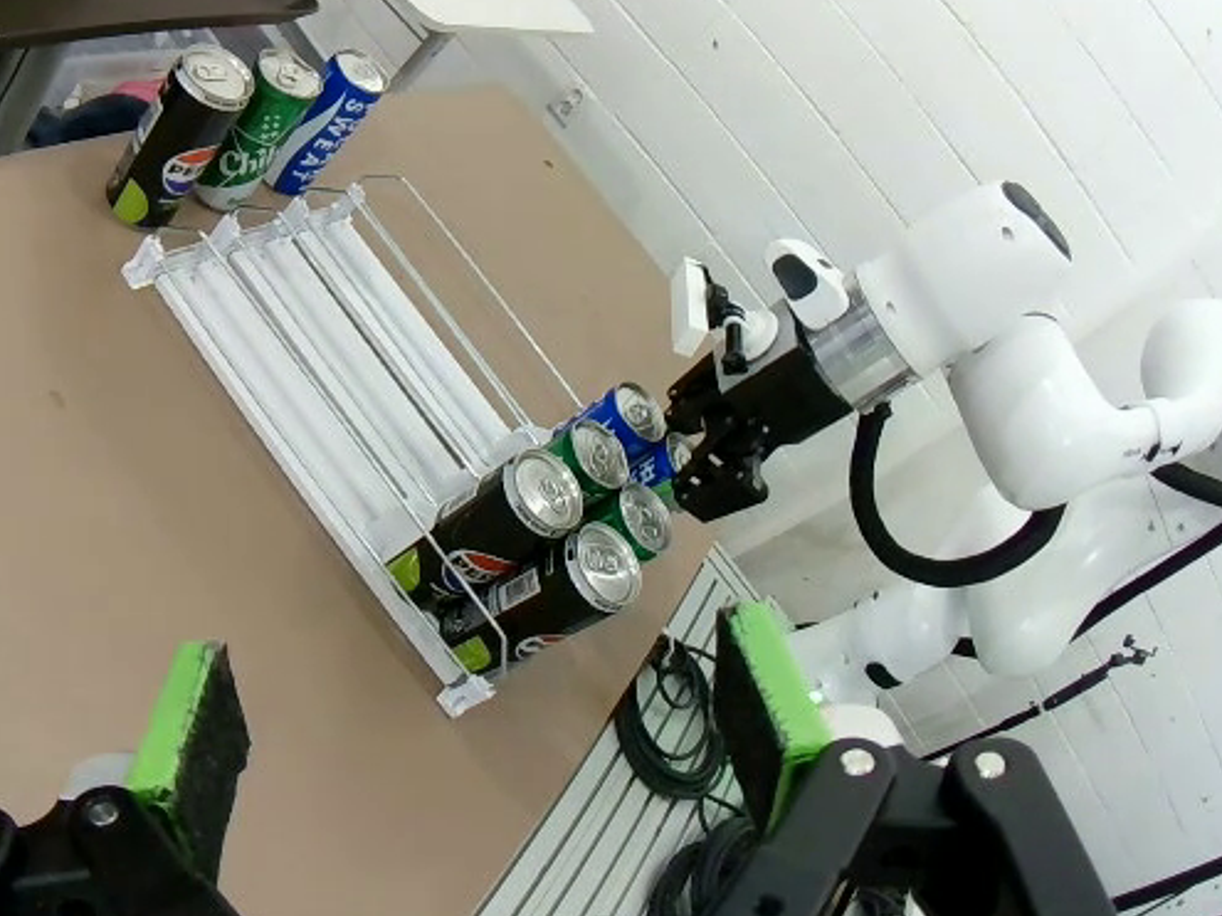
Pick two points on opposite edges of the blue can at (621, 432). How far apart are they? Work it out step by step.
Physical size ≈ 4.8 cm
Opposite edges: (598, 401), (638, 454)
Size in pixels = √((638 − 598)² + (454 − 401)²) = 66 px
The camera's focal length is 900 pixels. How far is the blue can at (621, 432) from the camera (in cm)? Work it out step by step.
Distance from the camera = focal length × physical size ÷ size in pixels = 900 × 4.8 ÷ 66 = 65.5 cm
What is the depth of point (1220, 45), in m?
1.321
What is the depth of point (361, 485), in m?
0.616
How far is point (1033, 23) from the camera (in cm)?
153.5
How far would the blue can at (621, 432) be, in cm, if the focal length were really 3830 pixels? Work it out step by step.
Distance from the camera = focal length × physical size ÷ size in pixels = 3830 × 4.8 ÷ 66 = 278.5 cm
